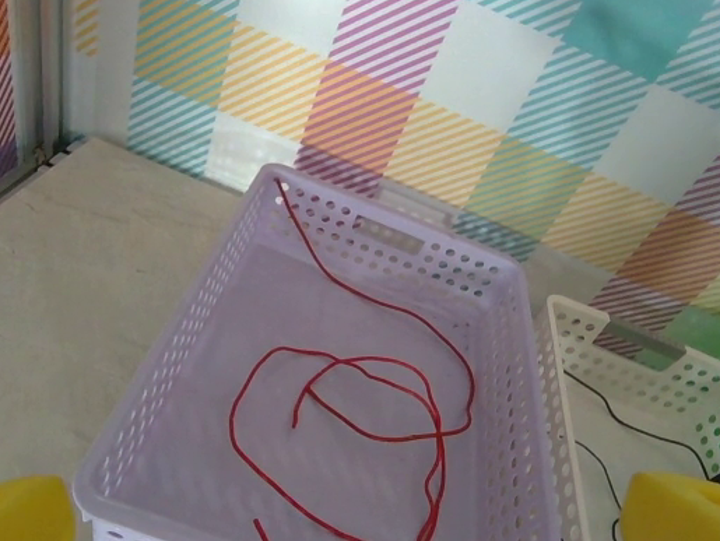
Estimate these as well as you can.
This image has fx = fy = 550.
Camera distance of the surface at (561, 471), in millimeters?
357
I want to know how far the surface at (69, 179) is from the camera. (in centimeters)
50.6
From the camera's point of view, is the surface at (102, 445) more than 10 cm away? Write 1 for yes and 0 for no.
1
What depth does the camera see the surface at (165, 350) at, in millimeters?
314
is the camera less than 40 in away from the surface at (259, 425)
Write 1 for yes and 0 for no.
1
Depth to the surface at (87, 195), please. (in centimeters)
50.0
